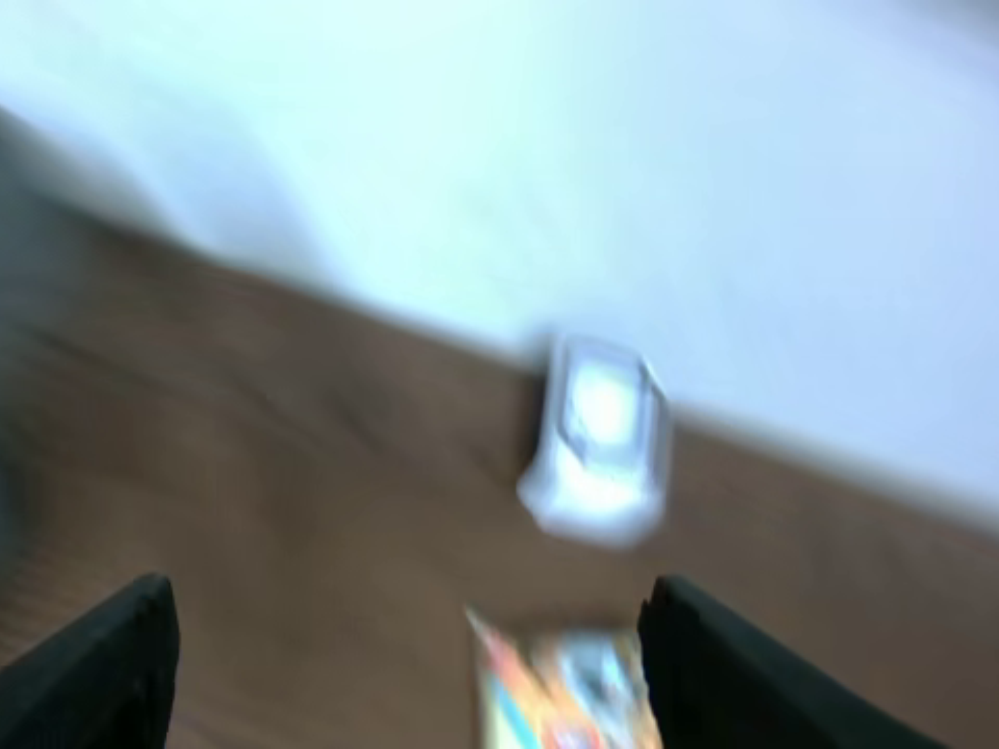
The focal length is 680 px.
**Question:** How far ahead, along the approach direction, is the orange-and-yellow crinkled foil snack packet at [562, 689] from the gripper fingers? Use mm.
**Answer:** 224 mm in the pointing direction.

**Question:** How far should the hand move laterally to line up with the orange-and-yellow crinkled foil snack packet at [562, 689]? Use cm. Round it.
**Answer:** Should be 10 cm right.

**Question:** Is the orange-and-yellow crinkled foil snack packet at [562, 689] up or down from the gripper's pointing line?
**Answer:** Move the gripper down.

